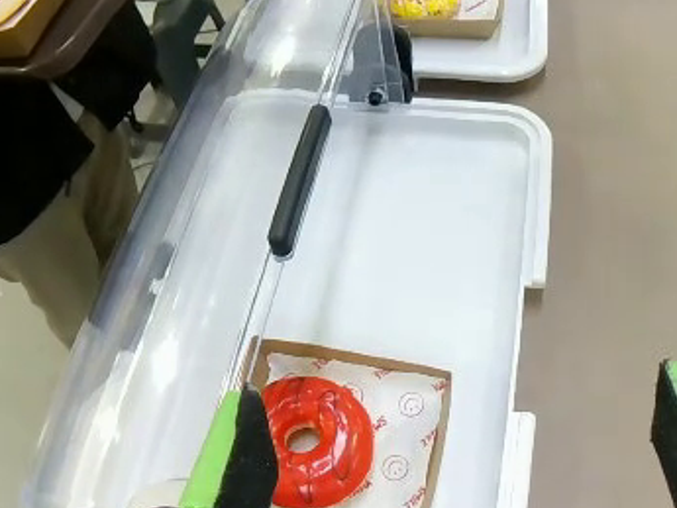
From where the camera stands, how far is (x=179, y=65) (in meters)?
1.652

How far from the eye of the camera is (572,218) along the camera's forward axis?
0.560 m

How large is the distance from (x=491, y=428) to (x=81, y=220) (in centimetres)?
70.6

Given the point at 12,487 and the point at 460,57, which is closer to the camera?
the point at 460,57

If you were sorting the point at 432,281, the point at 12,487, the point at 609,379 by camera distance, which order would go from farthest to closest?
the point at 12,487 → the point at 432,281 → the point at 609,379

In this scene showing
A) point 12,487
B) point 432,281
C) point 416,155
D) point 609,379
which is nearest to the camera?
point 609,379

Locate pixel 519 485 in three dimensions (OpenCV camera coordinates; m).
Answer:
(0.112, 0.150, 0.429)

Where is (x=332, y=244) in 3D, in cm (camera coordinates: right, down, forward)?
(-0.5, -0.8, 57.1)

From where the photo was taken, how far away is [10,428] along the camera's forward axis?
4.946 ft

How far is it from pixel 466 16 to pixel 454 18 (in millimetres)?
35

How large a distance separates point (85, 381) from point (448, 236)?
1.012ft

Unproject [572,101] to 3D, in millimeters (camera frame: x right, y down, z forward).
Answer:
(218, -141, 629)

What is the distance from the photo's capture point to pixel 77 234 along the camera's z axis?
37.96 inches

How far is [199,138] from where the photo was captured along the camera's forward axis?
0.441 m

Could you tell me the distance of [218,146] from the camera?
42.7 centimetres

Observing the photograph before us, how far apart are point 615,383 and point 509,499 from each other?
0.399ft

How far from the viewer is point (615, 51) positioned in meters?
0.657

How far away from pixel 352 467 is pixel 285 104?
23.1cm

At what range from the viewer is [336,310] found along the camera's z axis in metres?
0.539

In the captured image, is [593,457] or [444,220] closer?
[593,457]

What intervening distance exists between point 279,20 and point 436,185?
0.196 metres

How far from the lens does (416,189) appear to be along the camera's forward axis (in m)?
0.589

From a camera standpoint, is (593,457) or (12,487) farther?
(12,487)
